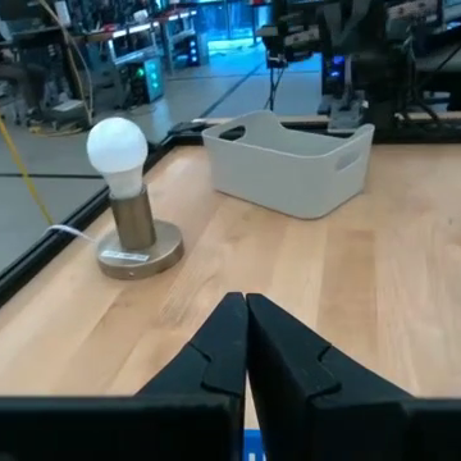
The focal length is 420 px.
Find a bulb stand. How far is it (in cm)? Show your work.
Pixel: (140, 250)
Endpoints: (124, 198), (148, 276)
Size in pixels = sqrt((148 - 124)^2 + (276 - 198)^2) = 82 px
Actual size: about 8.3 cm
Depth = focal length * actual size / size in pixels = 420 * 8.3 / 82 = 42.5 cm
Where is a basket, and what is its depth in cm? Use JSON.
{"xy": [291, 170], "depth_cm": 47.6}
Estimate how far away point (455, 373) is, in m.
0.292
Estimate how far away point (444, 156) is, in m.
0.616
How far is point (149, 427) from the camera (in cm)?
3.6
